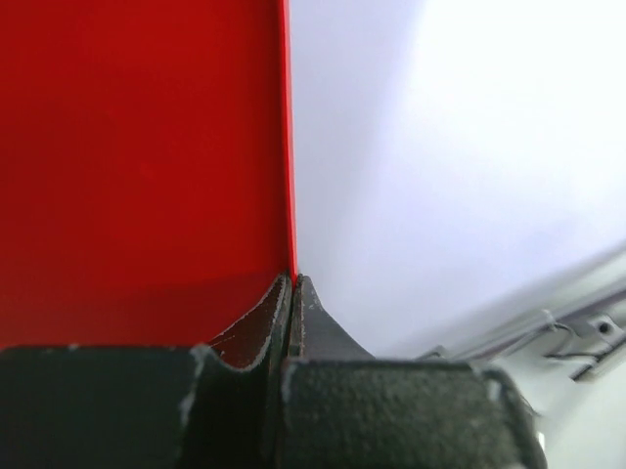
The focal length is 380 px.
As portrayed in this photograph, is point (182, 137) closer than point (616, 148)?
Yes

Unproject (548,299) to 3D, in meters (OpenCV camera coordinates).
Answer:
(0.531, 0.140, 0.851)

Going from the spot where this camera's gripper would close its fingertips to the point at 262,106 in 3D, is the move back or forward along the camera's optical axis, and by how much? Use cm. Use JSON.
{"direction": "forward", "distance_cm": 2.5}

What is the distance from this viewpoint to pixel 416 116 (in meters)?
0.611

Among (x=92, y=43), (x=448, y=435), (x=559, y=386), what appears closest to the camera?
(x=448, y=435)

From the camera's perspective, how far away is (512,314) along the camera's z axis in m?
0.880

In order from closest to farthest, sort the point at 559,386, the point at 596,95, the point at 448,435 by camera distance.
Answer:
the point at 448,435 → the point at 596,95 → the point at 559,386

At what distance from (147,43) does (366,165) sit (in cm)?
50.7

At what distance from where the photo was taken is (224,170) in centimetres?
17.5

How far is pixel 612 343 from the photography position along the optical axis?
64.2 centimetres

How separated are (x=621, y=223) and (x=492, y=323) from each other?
0.332 meters

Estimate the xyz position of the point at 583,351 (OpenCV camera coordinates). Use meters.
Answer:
(0.488, 0.205, 0.679)

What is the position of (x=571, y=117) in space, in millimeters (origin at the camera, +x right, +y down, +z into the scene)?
(466, -214, 678)

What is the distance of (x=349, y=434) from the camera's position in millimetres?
29

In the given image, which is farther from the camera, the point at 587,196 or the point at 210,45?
the point at 587,196

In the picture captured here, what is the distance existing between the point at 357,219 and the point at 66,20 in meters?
0.561

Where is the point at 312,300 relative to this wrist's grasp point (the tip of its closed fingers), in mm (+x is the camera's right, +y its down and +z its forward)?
(6, 1, -37)

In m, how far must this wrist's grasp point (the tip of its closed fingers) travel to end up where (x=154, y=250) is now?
0.080

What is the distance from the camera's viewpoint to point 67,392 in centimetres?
3.1

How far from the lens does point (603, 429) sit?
1.034 meters

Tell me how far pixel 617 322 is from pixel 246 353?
0.929 meters

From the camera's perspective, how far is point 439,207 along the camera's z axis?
2.282ft

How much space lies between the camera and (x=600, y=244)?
786 millimetres

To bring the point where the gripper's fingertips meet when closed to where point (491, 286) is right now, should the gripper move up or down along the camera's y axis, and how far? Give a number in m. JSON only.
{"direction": "down", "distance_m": 0.093}

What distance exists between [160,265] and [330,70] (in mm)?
472

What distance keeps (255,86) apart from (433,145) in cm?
52.3

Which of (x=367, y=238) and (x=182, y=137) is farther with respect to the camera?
(x=367, y=238)
